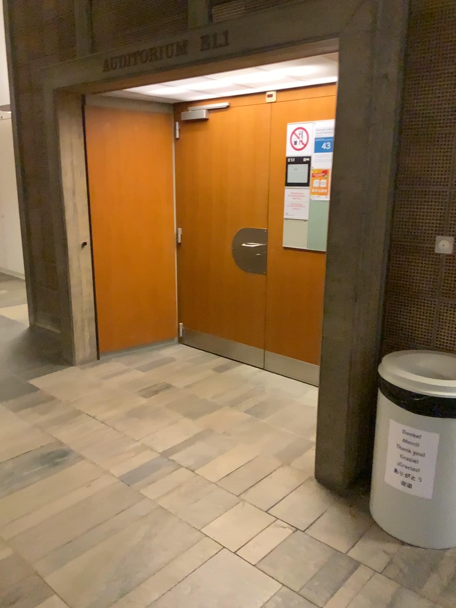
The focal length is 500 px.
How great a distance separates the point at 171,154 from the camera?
4.35 metres

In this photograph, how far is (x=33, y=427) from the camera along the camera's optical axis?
307cm

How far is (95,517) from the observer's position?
89.1 inches

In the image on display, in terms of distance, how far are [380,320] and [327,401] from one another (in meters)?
0.53

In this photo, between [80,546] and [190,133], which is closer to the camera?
[80,546]

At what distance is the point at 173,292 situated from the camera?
4.64 metres

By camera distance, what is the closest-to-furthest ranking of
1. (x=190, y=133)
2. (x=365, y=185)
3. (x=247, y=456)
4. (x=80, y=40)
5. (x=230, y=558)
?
(x=230, y=558), (x=365, y=185), (x=247, y=456), (x=80, y=40), (x=190, y=133)

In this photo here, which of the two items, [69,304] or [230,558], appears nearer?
[230,558]

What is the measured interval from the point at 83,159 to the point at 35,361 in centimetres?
169

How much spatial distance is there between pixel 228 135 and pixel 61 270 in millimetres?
1677

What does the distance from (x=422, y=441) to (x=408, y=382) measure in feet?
0.78

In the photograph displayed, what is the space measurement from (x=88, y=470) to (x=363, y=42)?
7.89 feet

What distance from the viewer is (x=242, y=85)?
3.31 m

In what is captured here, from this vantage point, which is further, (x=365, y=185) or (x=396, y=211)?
(x=396, y=211)

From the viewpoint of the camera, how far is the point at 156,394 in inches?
141

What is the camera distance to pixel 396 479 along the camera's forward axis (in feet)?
7.02

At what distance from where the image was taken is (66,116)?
3.68 m

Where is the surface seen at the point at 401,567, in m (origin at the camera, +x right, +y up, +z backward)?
(0.69, -1.07, -2.00)

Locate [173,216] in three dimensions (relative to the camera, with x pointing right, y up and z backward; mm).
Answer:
(-478, 724, -4496)

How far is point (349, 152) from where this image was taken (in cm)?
218

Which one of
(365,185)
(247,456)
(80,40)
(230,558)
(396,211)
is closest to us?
(230,558)

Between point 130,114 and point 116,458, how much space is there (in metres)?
2.65

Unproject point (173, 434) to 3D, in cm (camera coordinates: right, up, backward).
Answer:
(-32, -83, -303)
